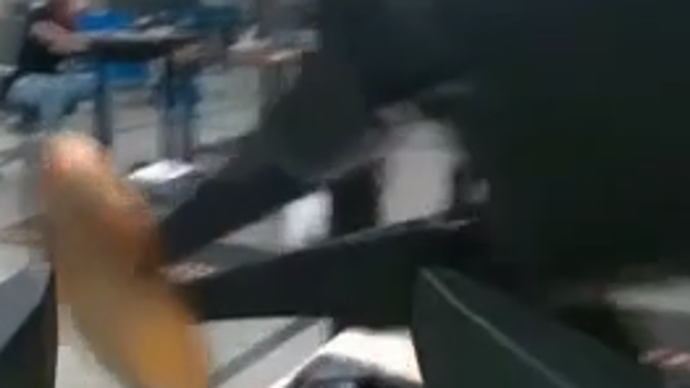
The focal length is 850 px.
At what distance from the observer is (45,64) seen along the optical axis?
15.572 ft

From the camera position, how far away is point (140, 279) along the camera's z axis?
0.535ft

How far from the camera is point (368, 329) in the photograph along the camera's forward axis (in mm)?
162

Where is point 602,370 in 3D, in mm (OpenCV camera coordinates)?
(22, 16, 83)

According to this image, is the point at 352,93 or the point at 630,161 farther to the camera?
the point at 352,93

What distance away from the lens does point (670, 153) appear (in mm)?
97

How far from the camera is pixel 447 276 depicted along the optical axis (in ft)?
0.350

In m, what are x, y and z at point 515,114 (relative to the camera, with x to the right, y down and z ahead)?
(0.019, -0.009, 0.105)

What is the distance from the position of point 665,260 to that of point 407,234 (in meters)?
0.058

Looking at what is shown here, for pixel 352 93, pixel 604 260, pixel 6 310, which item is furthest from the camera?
pixel 352 93

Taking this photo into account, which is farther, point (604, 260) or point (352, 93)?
point (352, 93)

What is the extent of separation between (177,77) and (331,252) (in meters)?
4.965

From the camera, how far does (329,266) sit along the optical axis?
162 millimetres

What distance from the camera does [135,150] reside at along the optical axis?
5.126 meters

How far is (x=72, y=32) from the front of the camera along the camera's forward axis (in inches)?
179.83

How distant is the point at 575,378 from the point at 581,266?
0.028 meters

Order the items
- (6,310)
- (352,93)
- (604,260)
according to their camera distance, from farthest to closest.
(352,93) > (604,260) > (6,310)

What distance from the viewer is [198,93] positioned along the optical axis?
5.161 meters

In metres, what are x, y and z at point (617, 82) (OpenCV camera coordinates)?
(0.028, -0.012, 0.098)

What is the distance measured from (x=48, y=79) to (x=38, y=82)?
65 millimetres

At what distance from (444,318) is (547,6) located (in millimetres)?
37
